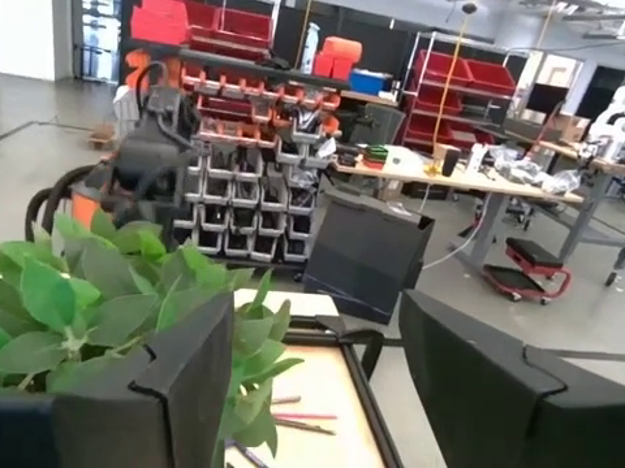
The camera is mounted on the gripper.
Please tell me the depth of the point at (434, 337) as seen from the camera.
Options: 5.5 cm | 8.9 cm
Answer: 8.9 cm
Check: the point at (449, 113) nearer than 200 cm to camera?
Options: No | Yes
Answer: No
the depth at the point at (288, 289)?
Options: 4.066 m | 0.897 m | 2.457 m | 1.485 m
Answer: 2.457 m
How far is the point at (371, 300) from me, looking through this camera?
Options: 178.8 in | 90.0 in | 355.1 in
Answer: 90.0 in
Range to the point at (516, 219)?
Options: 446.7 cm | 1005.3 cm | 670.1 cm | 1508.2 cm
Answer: 446.7 cm
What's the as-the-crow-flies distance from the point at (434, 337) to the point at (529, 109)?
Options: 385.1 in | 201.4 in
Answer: 201.4 in
